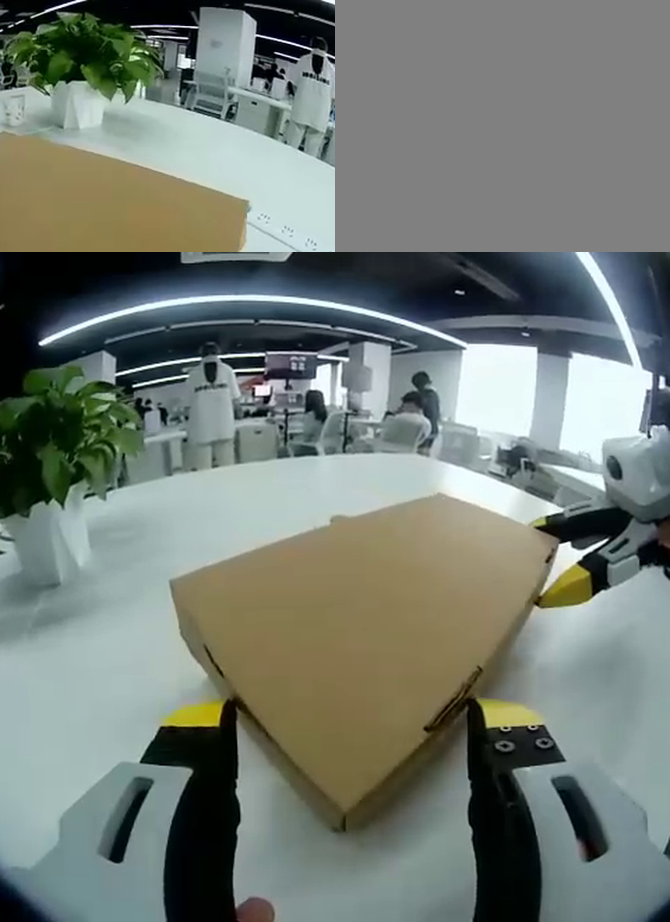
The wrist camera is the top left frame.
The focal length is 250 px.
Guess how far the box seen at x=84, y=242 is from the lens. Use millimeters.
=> Maybe 108 mm.
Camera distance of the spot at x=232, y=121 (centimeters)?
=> Its depth is about 320 cm.
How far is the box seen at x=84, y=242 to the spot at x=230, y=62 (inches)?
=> Close to 218 in.
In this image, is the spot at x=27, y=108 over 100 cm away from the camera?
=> No
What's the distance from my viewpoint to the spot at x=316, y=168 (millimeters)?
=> Estimated at 662 mm.
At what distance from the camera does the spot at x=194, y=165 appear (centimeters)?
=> Close to 48 cm.
